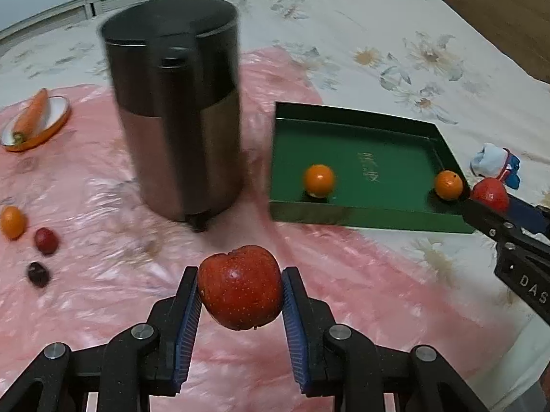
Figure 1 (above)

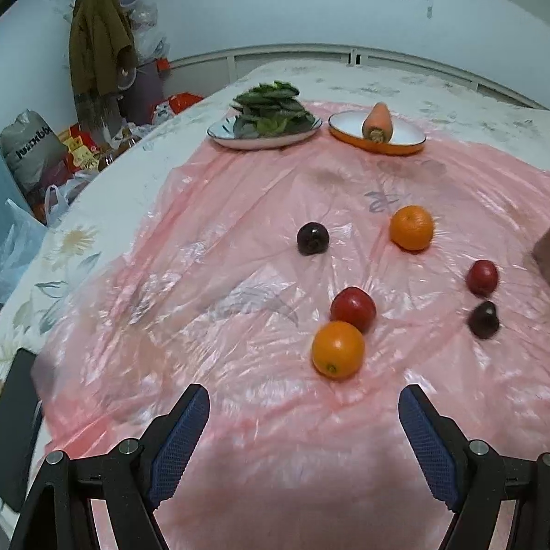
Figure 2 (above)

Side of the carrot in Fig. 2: right.
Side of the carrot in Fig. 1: left.
